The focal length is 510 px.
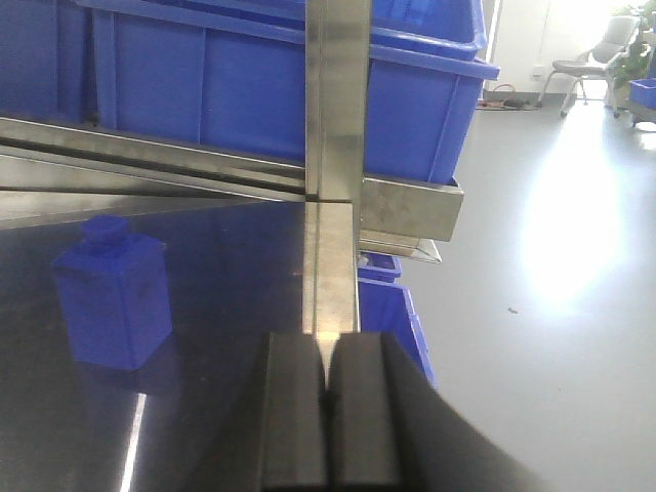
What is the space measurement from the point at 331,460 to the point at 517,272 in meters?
1.778

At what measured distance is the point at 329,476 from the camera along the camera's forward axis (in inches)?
3.08

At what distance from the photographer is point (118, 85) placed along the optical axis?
1.915 feet

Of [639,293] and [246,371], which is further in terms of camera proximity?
[639,293]

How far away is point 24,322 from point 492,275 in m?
1.584

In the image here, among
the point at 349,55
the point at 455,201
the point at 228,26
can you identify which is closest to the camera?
the point at 349,55

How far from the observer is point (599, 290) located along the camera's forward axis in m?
1.641

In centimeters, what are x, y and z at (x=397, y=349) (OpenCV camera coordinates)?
(1.5, 2.6, 10.9)

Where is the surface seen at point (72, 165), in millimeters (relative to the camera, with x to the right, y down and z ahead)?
(-280, -68, 558)

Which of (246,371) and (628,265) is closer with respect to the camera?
(246,371)

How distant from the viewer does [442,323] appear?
1.478 meters

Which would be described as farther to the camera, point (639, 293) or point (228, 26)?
point (639, 293)

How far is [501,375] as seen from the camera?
1.288 meters

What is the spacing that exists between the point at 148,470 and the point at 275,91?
1.424 ft

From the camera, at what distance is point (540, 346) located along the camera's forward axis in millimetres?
1387

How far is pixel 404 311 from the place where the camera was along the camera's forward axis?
3.829 ft

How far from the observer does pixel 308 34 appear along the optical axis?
0.497 m

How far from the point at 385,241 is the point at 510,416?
2.426 feet

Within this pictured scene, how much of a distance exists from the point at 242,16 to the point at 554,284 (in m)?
1.446

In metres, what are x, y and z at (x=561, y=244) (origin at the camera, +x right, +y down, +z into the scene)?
(0.873, 0.063, 1.915)

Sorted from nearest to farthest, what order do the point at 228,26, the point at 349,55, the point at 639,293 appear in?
the point at 349,55 → the point at 228,26 → the point at 639,293

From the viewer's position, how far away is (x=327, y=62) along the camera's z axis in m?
0.504

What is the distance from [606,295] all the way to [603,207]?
74.4 centimetres
